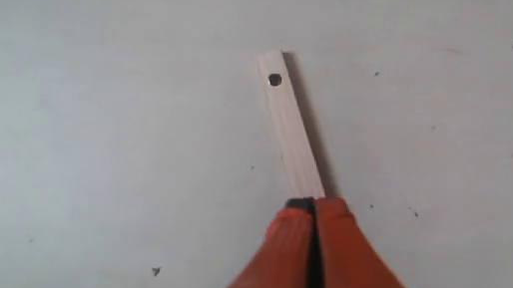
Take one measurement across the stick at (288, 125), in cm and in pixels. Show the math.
Real size ≈ 1.6 cm
Edges: (275, 130), (302, 122)
Size in pixels = √((302 − 275)² + (130 − 122)²) = 28 px
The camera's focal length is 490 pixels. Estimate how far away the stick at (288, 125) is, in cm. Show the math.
Distance = focal length × real size / size in pixels = 490 × 1.6 / 28 = 28.0 cm
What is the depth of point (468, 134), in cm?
26.7
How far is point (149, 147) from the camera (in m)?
0.30
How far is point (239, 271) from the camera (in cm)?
27.0
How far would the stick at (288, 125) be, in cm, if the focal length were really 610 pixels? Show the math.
Distance = focal length × real size / size in pixels = 610 × 1.6 / 28 = 34.9 cm
